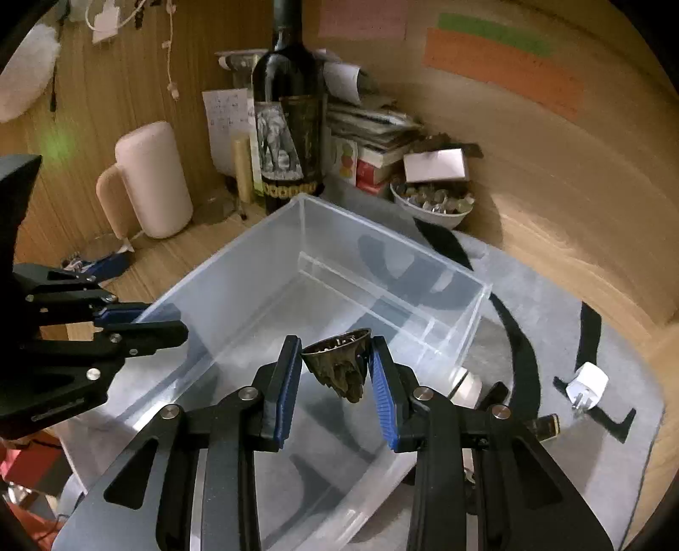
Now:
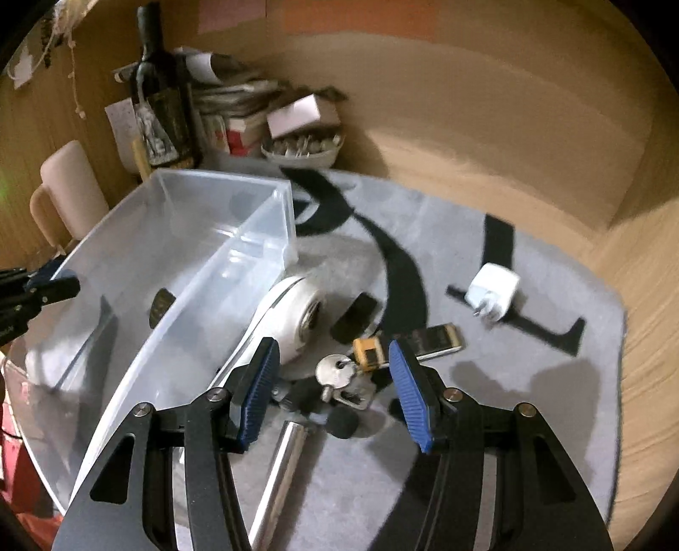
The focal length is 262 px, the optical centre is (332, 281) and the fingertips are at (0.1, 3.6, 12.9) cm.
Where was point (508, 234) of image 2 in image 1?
[597, 326]
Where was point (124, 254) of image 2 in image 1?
[239, 289]
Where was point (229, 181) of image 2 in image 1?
[388, 237]
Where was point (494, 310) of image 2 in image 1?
[586, 405]
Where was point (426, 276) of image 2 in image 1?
[540, 366]
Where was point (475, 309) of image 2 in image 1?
[573, 402]
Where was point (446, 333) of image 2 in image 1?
[553, 423]
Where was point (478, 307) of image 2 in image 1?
[576, 400]
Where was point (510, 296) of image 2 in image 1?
[601, 395]
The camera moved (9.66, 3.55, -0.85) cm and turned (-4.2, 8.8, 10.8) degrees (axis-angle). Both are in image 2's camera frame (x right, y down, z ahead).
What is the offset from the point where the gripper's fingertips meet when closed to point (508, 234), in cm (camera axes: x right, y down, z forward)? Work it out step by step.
Match in image 1: (597, 326)
Lens distortion: too large to triangulate
Depth ≈ 25.7 cm
Right of the camera ≈ 20.9 cm
Down from the camera ≈ -5.6 cm
From the fingertips = (right, down, depth) - fingertips = (20.9, -5.6, 25.7) - (0.1, 3.6, 12.9) = (20.8, -9.2, 12.8) cm
Is that point where the fingertips would close? no
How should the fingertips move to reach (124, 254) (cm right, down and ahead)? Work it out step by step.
Match in image 1: (239, 289)
Lens distortion: too large to triangulate
Depth ≈ 18.0 cm
Right of the camera ≈ -18.8 cm
Down from the camera ≈ -2.4 cm
From the fingertips = (right, down, depth) - fingertips = (-18.8, -2.4, 18.0) - (0.1, 3.6, 12.9) = (-18.9, -6.0, 5.1) cm
Is that point where the fingertips would close? no
